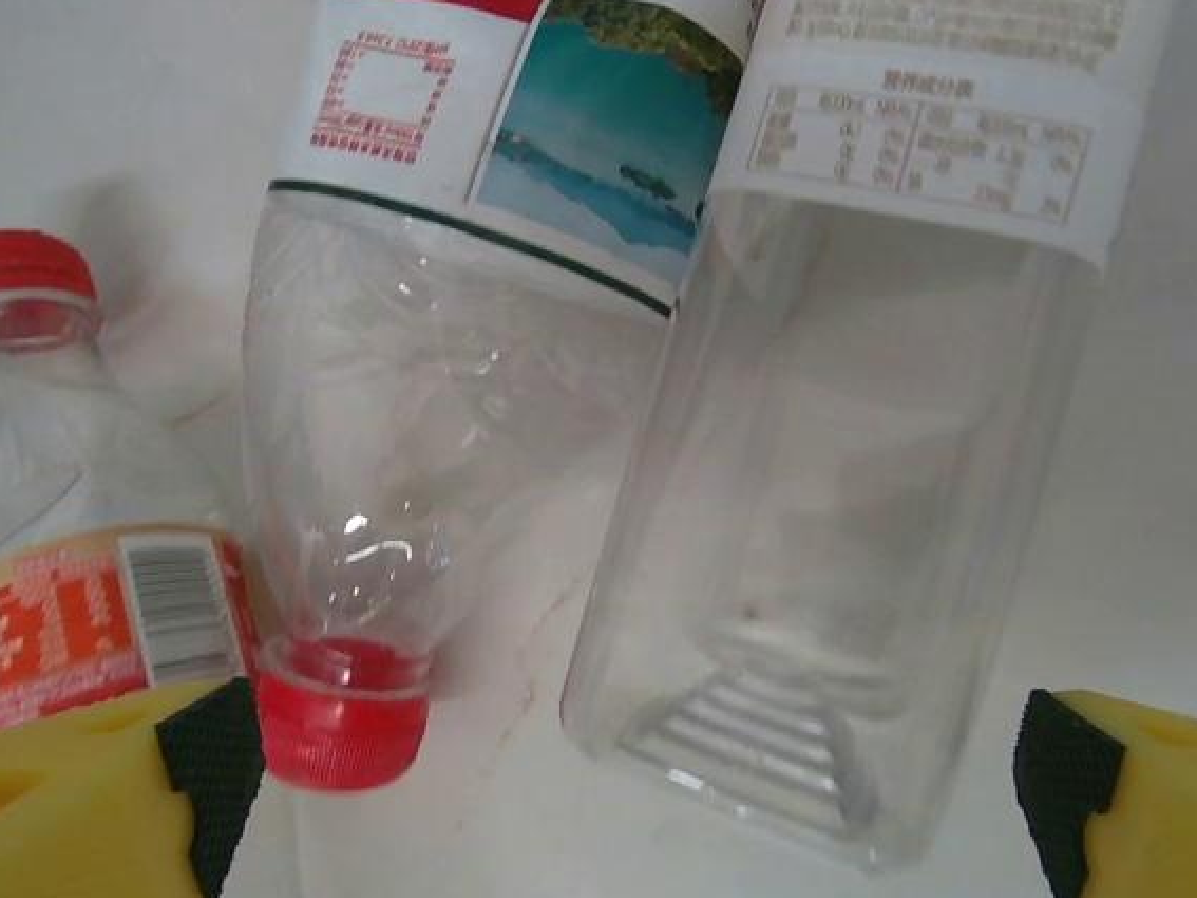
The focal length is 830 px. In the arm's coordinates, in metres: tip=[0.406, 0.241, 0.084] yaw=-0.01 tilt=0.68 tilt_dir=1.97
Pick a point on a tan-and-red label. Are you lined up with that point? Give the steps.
Tan-and-red label: pixel (85, 620)
Where the gripper would land if it went straight down: (743, 659)
Error right in the picture ≈ -0.108 m
Error up in the picture ≈ 0.007 m
Picture right, in the arm's axes = (cos(yaw), sin(yaw)) = (cos(-0.01), sin(-0.01)) = (1.000, -0.010)
Picture up, in the arm's axes = (-sin(yaw), cos(yaw)) = (0.010, 1.000)
Move = error right × picture right + error up × picture up = -0.108 × (1.000, -0.010) + 0.007 × (0.010, 1.000) = (-0.108, 0.008) m
New position = tip + move = (0.406, 0.241) + (-0.108, 0.008) = (0.298, 0.249) m
Distance to move = √((-0.108)² + 0.008²) = 0.108 m
Lined up (within 0.02 m)? 0.108 ≥ 0.02, so no
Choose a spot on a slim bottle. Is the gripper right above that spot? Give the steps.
Slim bottle: pixel (815, 537)
Where the gripper would land if it went straight down: (743, 659)
Error right in the picture ≈ 0.014 m
Error up in the picture ≈ 0.023 m
Picture right, in the arm's axes = (cos(yaw), sin(yaw)) = (cos(-0.01), sin(-0.01)) = (1.000, -0.010)
Picture up, in the arm's axes = (-sin(yaw), cos(yaw)) = (0.010, 1.000)
Move = error right × picture right + error up × picture up = 0.014 × (1.000, -0.010) + 0.023 × (0.010, 1.000) = (0.014, 0.023) m
New position = tip + move = (0.406, 0.241) + (0.014, 0.023) = (0.420, 0.264) m
Distance to move = √(0.014² + 0.023²) = 0.027 m
Lined up (within 0.02 m)? 0.027 ≥ 0.02, so no
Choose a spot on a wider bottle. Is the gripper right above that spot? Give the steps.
Wider bottle: pixel (478, 229)
Where the gripper would land if it went straight down: (743, 659)
Error right in the picture ≈ -0.032 m
Error up in the picture ≈ 0.070 m
Picture right, in the arm's axes = (cos(yaw), sin(yaw)) = (cos(-0.01), sin(-0.01)) = (1.000, -0.010)
Picture up, in the arm's axes = (-sin(yaw), cos(yaw)) = (0.010, 1.000)
Move = error right × picture right + error up × picture up = -0.032 × (1.000, -0.010) + 0.070 × (0.010, 1.000) = (-0.031, 0.070) m
New position = tip + move = (0.406, 0.241) + (-0.031, 0.070) = (0.375, 0.311) m
Distance to move = √((-0.031)² + 0.070²) = 0.077 m
Lined up (within 0.02 m)? 0.077 ≥ 0.02, so no
